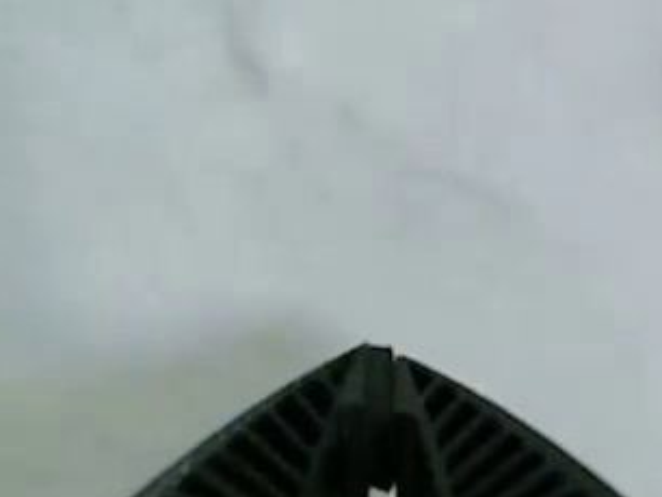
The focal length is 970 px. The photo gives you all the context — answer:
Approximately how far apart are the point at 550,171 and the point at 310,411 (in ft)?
0.162

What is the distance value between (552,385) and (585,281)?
1.5 cm

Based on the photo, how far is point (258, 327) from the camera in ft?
0.470

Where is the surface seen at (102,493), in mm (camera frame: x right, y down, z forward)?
(-32, 35, 146)

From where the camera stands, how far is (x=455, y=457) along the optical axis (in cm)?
10.6

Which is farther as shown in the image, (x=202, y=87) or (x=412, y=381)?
(x=202, y=87)

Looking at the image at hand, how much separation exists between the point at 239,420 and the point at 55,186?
0.181 ft

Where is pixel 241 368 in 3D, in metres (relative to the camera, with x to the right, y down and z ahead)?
(-0.013, 0.017, 0.143)

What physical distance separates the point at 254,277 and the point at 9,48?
0.171 ft

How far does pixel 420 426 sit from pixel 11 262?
72 millimetres

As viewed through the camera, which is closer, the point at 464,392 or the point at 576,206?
the point at 464,392

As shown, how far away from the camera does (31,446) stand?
0.485 ft

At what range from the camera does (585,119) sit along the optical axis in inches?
5.40

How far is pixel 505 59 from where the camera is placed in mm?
140

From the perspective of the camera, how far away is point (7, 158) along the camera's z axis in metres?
0.153

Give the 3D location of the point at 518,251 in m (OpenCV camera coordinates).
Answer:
(0.027, 0.000, 0.137)

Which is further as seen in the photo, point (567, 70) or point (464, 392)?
point (567, 70)

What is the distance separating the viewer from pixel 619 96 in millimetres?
137

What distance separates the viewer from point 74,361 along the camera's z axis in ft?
0.485

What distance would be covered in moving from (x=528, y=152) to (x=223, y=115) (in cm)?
4.5

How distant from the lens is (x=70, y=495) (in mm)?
146
